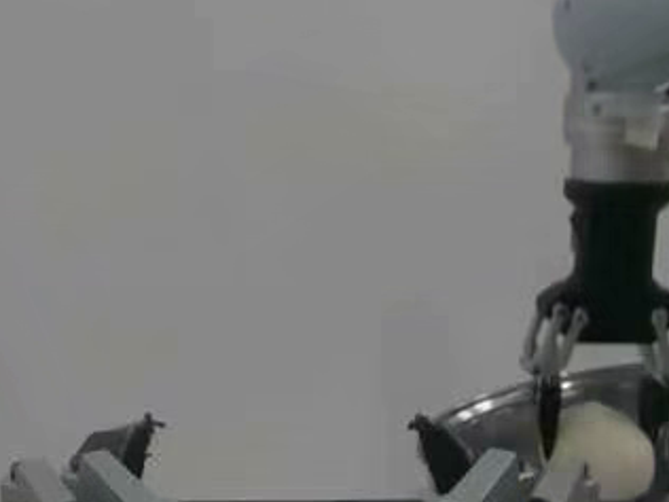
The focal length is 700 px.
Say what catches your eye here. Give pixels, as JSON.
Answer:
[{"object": "bun", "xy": [604, 452]}]

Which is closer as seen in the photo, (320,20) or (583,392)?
(583,392)

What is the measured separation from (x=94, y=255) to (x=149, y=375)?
130mm

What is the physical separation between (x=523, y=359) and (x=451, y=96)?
0.310m

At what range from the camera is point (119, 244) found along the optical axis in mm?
651

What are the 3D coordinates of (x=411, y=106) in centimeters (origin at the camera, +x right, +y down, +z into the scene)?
(7.2, -13.9, 69.2)

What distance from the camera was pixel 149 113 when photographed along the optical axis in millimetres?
644

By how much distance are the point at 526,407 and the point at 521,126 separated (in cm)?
29.7

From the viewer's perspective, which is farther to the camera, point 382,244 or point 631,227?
point 382,244

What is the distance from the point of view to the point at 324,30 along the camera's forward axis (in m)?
0.666

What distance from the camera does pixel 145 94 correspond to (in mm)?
641

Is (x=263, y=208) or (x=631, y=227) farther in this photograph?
(x=263, y=208)

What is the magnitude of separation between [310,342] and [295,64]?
26.8cm

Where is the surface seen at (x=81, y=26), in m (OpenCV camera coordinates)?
(-0.234, -0.207, 0.623)

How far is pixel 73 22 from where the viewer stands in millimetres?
621

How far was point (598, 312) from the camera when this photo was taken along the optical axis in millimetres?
471

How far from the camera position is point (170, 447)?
678mm

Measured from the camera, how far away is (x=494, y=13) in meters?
0.699
